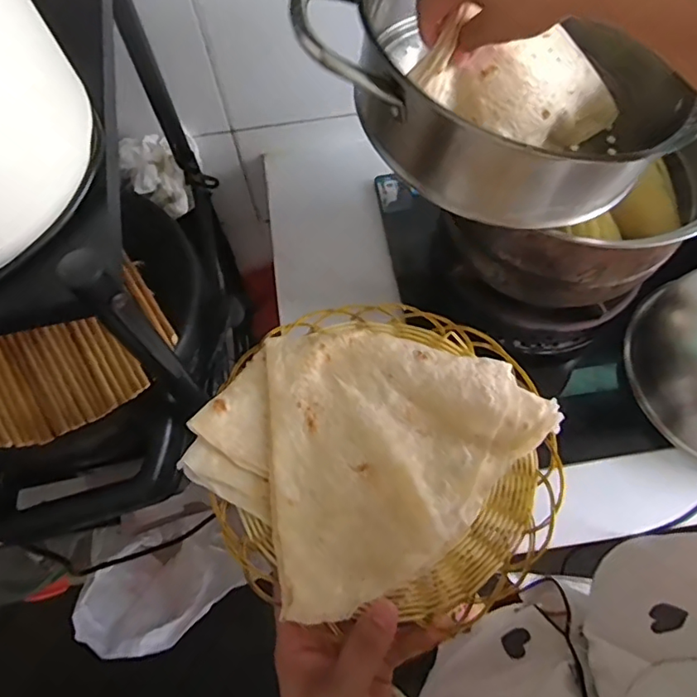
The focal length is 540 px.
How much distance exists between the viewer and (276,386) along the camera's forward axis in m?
0.36

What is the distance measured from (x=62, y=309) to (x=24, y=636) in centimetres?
129.8

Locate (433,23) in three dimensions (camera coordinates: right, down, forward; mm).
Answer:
(60, -231, 381)

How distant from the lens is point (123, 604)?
0.95m

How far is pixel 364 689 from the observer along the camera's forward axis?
11.77 inches

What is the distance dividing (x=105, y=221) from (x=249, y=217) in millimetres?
663

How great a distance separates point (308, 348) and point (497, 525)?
0.17m

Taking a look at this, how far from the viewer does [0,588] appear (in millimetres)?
994

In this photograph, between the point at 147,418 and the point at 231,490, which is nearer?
the point at 231,490

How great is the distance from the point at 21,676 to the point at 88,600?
1.669 feet

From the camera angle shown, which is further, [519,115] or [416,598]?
[519,115]

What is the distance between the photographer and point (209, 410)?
1.169 ft

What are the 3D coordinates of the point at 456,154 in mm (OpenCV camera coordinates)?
(77, -139, 384)

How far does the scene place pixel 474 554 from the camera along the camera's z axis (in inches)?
13.59

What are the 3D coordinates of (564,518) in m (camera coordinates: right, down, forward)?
(0.227, 0.179, 0.563)

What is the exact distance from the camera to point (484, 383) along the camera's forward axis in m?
0.38

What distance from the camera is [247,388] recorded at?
1.218 feet

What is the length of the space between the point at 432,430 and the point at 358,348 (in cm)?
7.7

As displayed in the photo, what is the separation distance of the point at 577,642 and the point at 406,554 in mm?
121

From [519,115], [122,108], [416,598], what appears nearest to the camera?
[416,598]

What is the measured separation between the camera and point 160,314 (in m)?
0.57

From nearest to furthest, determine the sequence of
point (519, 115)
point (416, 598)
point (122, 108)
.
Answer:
1. point (416, 598)
2. point (519, 115)
3. point (122, 108)
